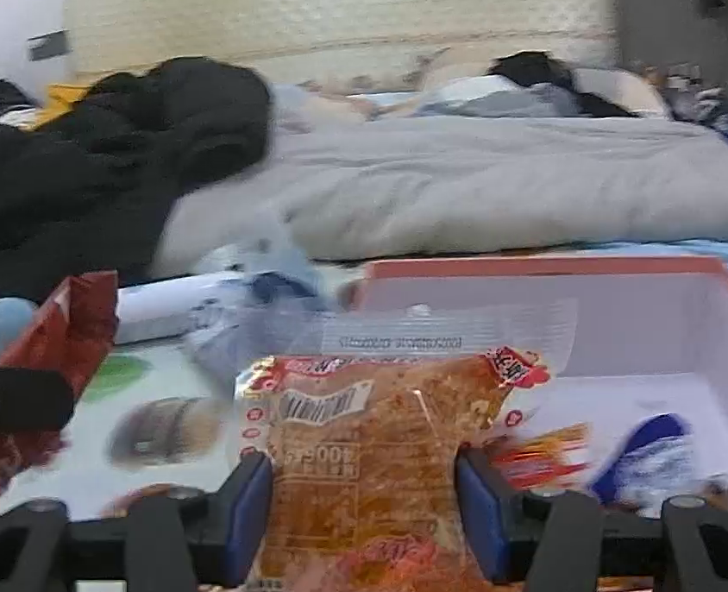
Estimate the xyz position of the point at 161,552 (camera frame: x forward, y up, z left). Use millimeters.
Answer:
(74, -33, 26)

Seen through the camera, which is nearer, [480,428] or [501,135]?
[480,428]

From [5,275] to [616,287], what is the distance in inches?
27.38

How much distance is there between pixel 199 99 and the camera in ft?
2.944

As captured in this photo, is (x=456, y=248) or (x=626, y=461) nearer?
(x=626, y=461)

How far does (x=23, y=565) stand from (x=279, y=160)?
2.878 feet

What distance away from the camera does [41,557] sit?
0.229 feet

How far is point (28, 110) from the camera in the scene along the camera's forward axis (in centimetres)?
193.7

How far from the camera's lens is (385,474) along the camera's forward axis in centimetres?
13.8

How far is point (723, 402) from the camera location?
19.10 inches

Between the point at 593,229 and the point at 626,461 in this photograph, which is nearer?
the point at 626,461

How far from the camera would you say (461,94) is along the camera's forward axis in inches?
53.13

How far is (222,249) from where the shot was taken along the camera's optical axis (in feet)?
2.495

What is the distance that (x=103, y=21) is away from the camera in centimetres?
189.7

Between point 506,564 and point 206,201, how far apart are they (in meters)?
0.798

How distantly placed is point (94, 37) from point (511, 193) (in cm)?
172.9

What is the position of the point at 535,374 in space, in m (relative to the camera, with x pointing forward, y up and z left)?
(0.165, -0.021, -0.045)

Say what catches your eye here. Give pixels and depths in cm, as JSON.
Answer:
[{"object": "orange snack bag", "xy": [363, 461], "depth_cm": 14.0}]
